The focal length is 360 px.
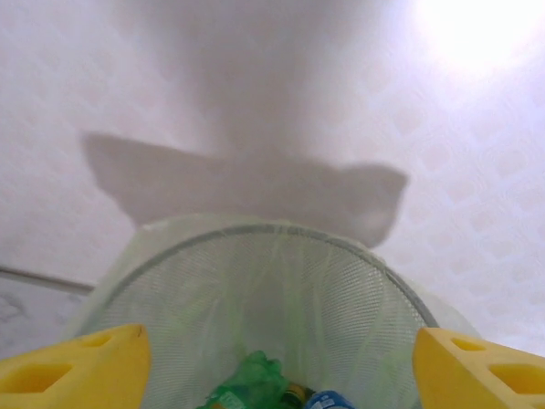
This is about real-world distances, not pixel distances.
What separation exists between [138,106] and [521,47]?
341mm

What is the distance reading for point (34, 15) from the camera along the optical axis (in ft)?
1.098

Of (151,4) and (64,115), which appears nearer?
(151,4)

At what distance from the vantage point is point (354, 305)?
318 millimetres

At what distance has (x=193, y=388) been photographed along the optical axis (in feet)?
1.258

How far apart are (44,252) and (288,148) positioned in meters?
0.497

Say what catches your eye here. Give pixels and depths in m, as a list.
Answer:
- green bottle (238, 395): 0.385 m
- bin (261, 231): 0.340 m
- blue cap (327, 406): 0.375 m

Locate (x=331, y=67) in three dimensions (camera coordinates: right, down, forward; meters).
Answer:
(0.050, -0.115, 0.300)

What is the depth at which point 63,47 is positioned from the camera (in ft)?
1.145

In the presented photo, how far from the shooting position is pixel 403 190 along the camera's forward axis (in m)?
0.361

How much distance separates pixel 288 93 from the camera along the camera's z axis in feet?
1.063

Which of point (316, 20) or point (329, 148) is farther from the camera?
point (329, 148)

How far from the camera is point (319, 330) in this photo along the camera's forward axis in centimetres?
38.0

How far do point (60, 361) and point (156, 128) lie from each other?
342 millimetres

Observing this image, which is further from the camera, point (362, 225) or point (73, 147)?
point (73, 147)

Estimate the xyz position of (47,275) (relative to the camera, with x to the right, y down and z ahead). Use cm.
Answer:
(-41.4, 13.0, 66.1)

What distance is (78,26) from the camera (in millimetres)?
331

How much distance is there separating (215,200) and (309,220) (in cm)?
11.4
